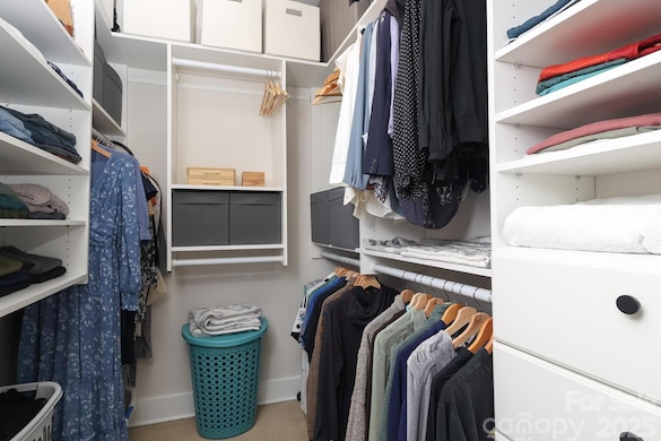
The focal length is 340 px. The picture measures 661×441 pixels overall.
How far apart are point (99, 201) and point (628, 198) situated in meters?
1.80

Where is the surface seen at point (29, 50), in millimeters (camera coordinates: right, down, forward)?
(-781, -442, 864)

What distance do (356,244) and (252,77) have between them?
1274 millimetres

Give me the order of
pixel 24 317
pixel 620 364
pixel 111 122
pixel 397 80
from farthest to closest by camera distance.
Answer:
1. pixel 111 122
2. pixel 24 317
3. pixel 397 80
4. pixel 620 364

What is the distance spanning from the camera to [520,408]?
0.79 m

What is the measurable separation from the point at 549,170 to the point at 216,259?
63.8 inches

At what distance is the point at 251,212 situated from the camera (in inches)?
76.1

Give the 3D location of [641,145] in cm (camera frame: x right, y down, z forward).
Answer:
(55, -13, 62)

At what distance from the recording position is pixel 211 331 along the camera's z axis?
1871mm

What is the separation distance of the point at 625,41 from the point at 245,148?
6.14 ft

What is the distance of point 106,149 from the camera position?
1.51 meters

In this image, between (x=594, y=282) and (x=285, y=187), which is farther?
(x=285, y=187)

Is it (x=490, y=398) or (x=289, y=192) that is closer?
(x=490, y=398)

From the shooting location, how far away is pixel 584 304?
66 cm

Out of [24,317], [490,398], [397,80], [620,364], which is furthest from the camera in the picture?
[24,317]

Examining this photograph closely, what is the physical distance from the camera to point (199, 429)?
1.92m

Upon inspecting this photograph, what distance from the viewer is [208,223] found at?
6.08 feet

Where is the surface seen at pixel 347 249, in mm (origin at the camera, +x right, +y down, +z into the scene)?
(86, 150, 1811)

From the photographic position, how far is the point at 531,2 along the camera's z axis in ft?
3.17

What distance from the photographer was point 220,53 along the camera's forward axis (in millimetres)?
1875

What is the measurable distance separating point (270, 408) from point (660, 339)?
2.11 meters

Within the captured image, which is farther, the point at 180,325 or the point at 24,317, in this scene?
the point at 180,325

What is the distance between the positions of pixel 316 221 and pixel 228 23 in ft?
4.04
